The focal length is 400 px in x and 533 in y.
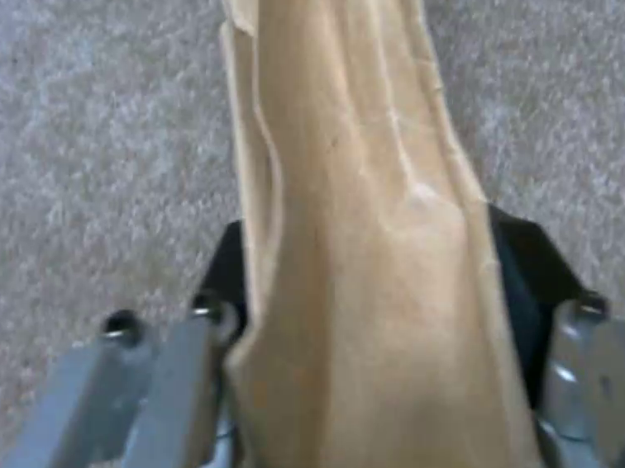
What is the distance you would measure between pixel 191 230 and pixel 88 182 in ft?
0.126

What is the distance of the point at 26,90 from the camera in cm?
15.7

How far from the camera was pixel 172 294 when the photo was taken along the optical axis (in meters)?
0.129

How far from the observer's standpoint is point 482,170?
0.145 meters

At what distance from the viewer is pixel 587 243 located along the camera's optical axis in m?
0.135

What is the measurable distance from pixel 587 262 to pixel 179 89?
6.16 inches

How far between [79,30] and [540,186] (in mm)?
185

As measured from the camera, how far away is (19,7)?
172 millimetres

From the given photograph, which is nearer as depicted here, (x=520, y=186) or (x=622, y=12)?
(x=520, y=186)

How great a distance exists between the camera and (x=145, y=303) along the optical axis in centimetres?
12.8

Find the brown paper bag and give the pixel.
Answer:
(363, 262)

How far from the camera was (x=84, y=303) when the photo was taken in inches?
5.05

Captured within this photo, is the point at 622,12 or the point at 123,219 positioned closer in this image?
the point at 123,219

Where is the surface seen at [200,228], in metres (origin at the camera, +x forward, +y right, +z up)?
(0.138, -0.037, 0.001)

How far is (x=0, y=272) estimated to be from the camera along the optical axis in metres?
0.131

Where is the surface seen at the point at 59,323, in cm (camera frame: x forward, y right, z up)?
(12.6, -7.5, -2.0)

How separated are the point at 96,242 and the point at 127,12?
7.9 cm
